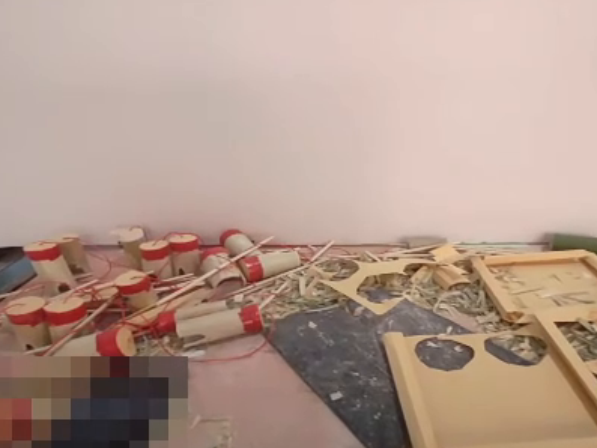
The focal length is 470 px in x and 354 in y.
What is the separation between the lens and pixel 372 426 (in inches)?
13.10

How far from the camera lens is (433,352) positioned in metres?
0.396

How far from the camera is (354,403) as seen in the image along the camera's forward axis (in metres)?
0.356

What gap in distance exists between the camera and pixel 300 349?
423 mm

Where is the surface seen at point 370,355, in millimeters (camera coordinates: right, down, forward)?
(64, 150, 401)

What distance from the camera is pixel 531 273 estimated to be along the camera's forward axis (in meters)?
0.499

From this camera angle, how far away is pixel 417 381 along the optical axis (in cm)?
35.9

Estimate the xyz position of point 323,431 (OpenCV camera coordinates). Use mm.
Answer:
(20, 196, 338)

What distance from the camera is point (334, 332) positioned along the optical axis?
438 mm

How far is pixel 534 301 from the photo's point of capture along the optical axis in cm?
44.1

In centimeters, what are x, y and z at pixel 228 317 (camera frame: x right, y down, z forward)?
(-6.3, 11.6, 45.1)

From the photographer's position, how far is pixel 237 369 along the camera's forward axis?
415mm
